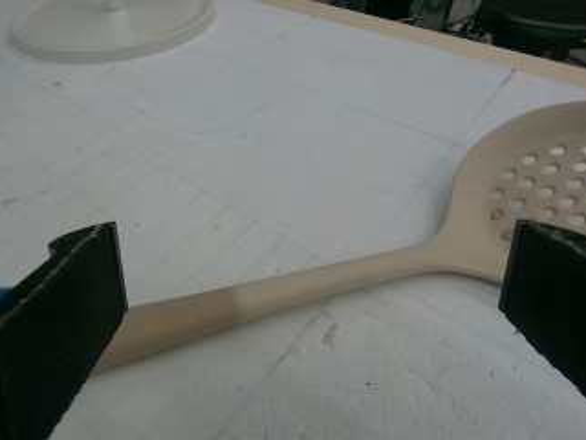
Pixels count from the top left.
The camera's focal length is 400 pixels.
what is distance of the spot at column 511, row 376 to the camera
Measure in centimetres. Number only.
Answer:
16.0
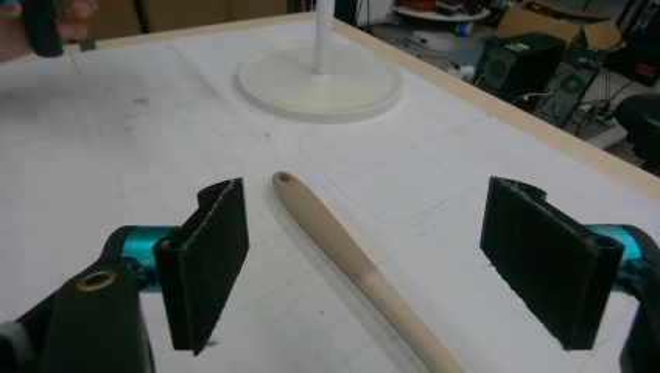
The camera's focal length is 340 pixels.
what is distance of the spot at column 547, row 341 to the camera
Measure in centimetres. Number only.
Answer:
19.8
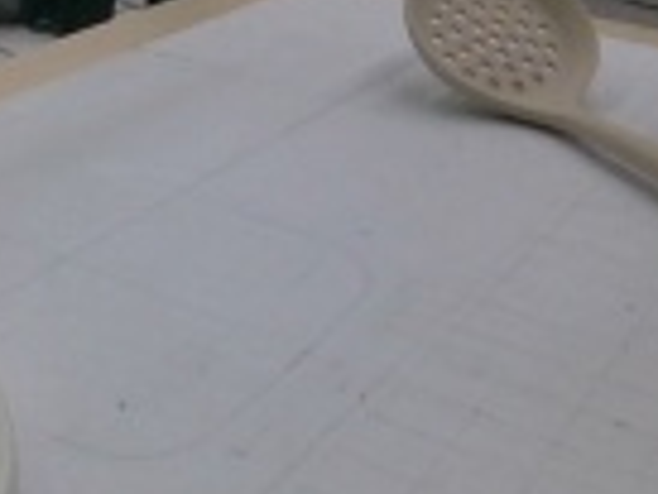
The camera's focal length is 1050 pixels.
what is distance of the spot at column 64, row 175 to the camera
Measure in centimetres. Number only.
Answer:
44.7
